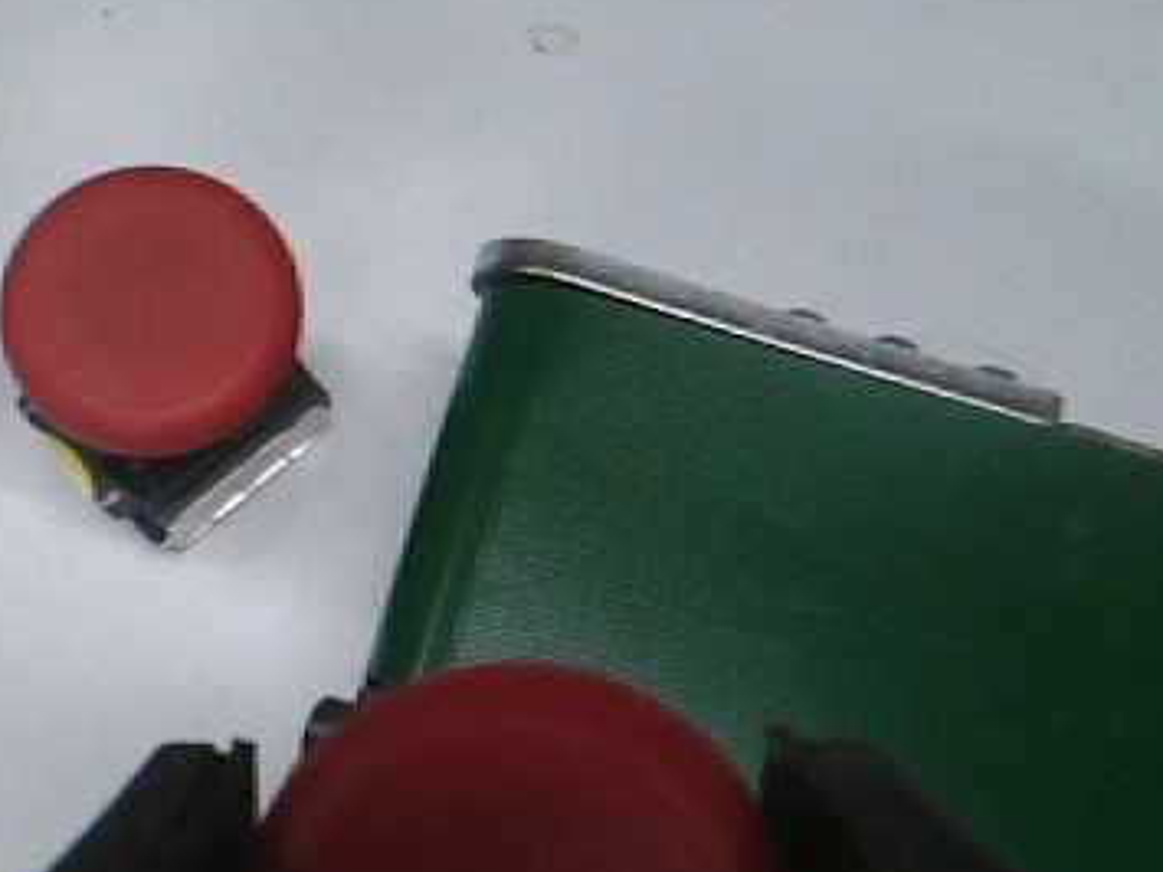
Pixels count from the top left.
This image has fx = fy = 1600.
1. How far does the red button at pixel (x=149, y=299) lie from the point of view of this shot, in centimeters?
The distance between the lens and the red button at pixel (x=149, y=299) is 20.6 centimeters.
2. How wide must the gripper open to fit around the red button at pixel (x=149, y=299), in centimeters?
The red button at pixel (x=149, y=299) measures 3.8 centimeters across.
